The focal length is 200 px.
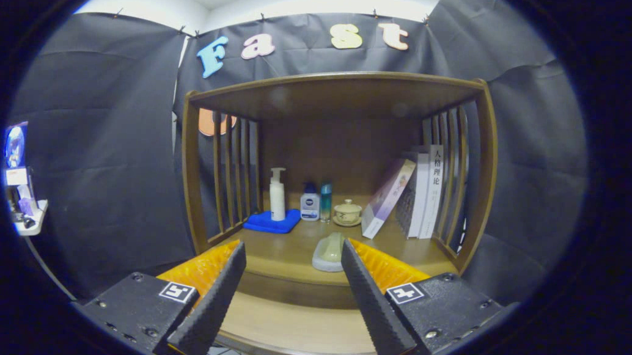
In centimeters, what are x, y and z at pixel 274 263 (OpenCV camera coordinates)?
(-8.0, 20.3, 35.7)

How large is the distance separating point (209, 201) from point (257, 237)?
0.75 meters

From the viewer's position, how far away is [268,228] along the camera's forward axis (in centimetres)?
51.7

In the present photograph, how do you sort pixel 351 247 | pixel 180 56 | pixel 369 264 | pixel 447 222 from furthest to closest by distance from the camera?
pixel 180 56 > pixel 447 222 > pixel 351 247 > pixel 369 264

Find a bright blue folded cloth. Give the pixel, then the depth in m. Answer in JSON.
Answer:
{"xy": [271, 222], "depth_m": 0.537}

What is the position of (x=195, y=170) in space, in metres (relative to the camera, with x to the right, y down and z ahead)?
(-0.244, -0.014, 0.346)

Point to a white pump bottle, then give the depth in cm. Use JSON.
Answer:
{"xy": [277, 195], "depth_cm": 59.0}

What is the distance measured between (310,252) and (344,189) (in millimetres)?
280

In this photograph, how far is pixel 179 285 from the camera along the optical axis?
64 mm

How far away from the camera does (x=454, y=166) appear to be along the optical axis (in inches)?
14.39

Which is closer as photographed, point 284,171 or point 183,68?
point 284,171

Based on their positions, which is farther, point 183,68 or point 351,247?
point 183,68

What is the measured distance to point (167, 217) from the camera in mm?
919

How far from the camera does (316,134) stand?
61.8 centimetres

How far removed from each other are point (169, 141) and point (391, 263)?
1.28m

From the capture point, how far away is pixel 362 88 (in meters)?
0.30

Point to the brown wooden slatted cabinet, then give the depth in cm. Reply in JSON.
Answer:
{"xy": [338, 96], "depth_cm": 35.5}

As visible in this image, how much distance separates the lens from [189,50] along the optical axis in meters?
0.92

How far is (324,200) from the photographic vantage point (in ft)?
1.98

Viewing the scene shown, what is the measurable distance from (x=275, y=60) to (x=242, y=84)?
2.903 ft
